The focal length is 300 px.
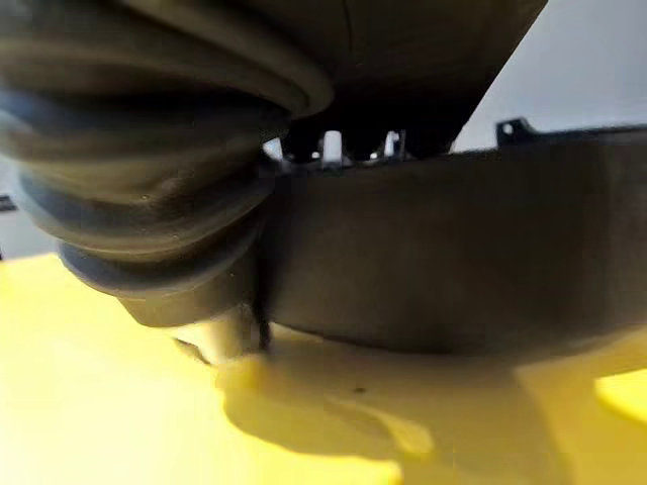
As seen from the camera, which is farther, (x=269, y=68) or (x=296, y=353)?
(x=296, y=353)

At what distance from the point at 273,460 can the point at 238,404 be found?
0.018m

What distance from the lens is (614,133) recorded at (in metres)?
0.068

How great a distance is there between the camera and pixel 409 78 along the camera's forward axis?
6.2cm

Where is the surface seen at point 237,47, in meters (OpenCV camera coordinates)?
(-0.014, -0.037, 0.055)

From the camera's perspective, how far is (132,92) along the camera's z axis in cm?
3.8

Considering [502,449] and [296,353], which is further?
[296,353]

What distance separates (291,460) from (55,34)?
7.9 centimetres

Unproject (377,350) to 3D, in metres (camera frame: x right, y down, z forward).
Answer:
(0.018, 0.029, 0.093)

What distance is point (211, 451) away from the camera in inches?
2.74

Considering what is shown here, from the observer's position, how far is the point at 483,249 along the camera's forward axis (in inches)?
3.03

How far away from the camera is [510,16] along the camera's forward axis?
0.066 meters

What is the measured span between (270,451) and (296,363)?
2.5cm

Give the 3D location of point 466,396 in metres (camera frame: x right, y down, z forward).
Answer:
(0.037, 0.035, 0.076)

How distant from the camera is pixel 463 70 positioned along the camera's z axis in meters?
0.063

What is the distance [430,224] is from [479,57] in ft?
0.117

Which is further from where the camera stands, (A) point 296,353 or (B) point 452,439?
(A) point 296,353

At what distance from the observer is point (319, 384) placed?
0.272 feet

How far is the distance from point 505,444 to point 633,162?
0.069 m

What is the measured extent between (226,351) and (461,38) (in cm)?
8.8

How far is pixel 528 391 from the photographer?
0.074 meters
